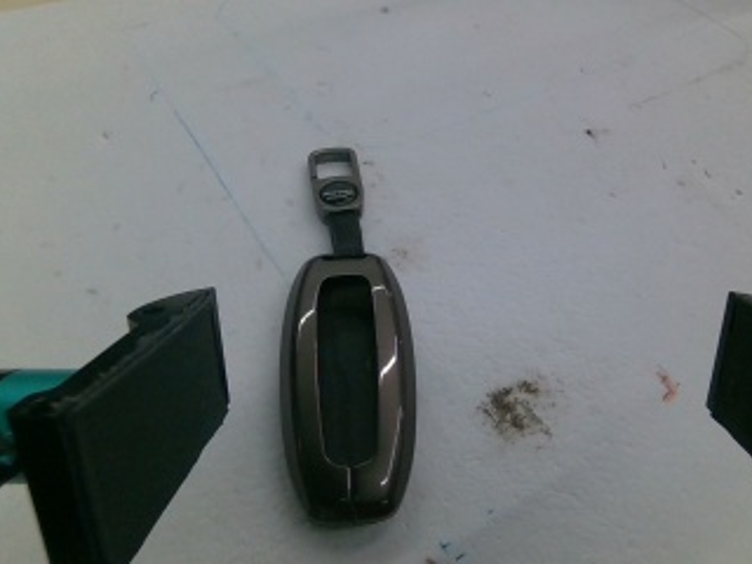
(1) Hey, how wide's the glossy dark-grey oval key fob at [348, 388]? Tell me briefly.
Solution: Around 38 millimeters, I'd say.
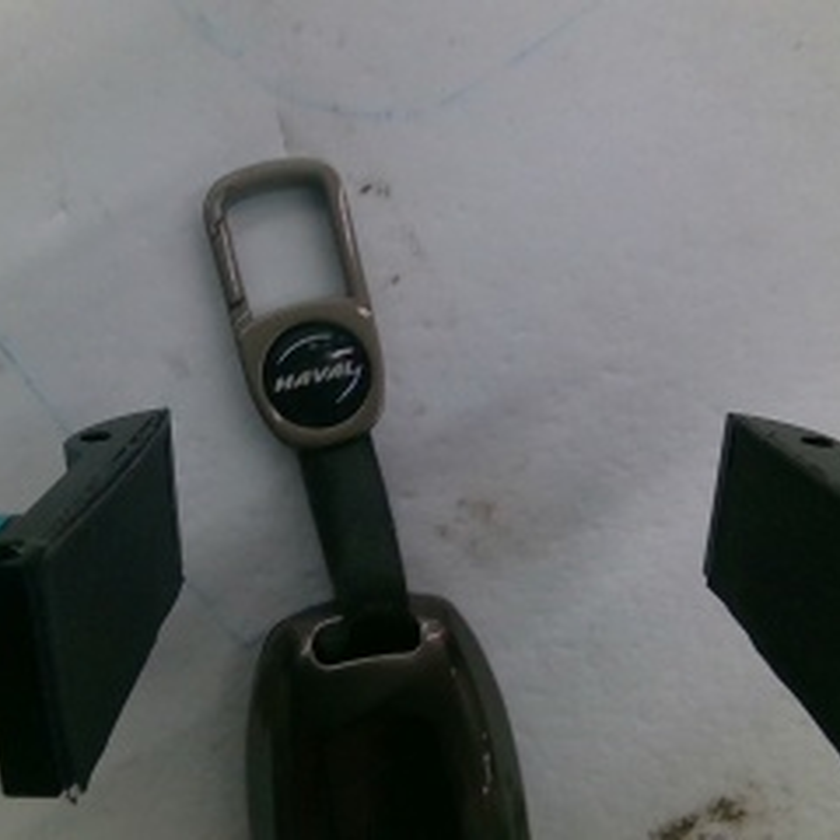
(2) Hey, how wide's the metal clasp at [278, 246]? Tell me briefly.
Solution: Around 21 millimeters, I'd say.
